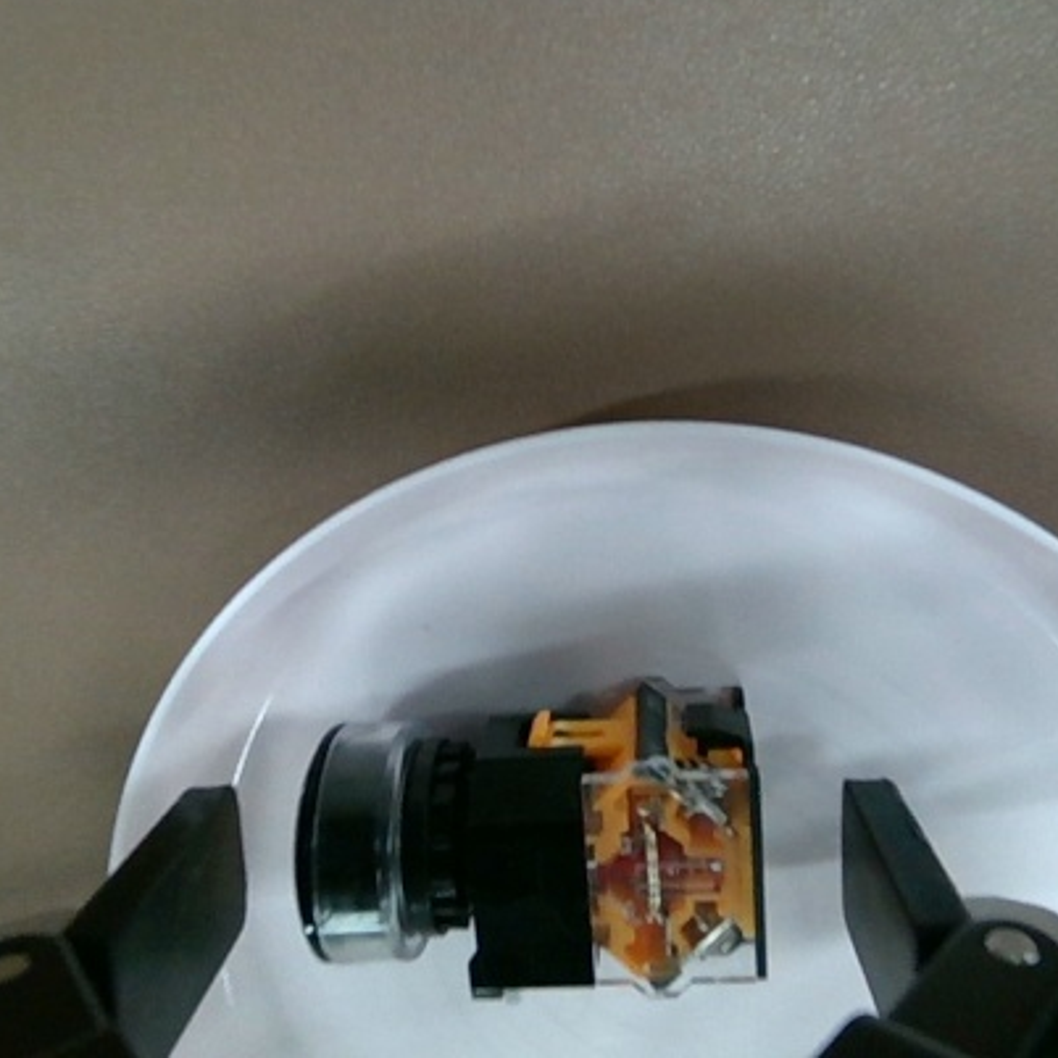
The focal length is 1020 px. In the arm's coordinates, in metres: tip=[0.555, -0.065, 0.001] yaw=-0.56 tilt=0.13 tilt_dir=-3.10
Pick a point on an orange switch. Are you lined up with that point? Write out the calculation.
Orange switch: pixel (538, 848)
Where the gripper would land: (541, 801)
Error right in the image ≈ 0.002 m
Error up in the image ≈ 0.002 m
Image right, in the arm's axes = (cos(yaw), sin(yaw)) = (cos(-0.56), sin(-0.56)) = (0.847, -0.531)
Image up, in the arm's axes = (-sin(yaw), cos(yaw)) = (0.531, 0.847)
Move = error right * image right + error up * image up = 0.002 * (0.847, -0.531) + 0.002 * (0.531, 0.847) = (0.003, 0.001) m
Goal = tip + move = (0.555, -0.065) + (0.003, 0.001) = (0.558, -0.064) m
Length of the move = sqrt(0.003^2 + 0.001^2) = 0.003 m
Lined up (within 0.02 m)? 0.003 < 0.02, so yes
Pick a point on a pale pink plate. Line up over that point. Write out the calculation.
Pale pink plate: pixel (814, 561)
Where the gripper would land: (541, 801)
Error right in the image ≈ 0.042 m
Error up in the image ≈ 0.040 m
Image right, in the arm's axes = (cos(yaw), sin(yaw)) = (cos(-0.56), sin(-0.56)) = (0.847, -0.531)
Image up, in the arm's axes = (-sin(yaw), cos(yaw)) = (0.531, 0.847)
Move = error right * image right + error up * image up = 0.042 * (0.847, -0.531) + 0.040 * (0.531, 0.847) = (0.057, 0.012) m
Goal = tip + move = (0.555, -0.065) + (0.057, 0.012) = (0.612, -0.053) m
Length of the move = sqrt(0.057^2 + 0.012^2) = 0.058 m
Already lined up (within 0.02 m)? 0.058 >= 0.02, so no
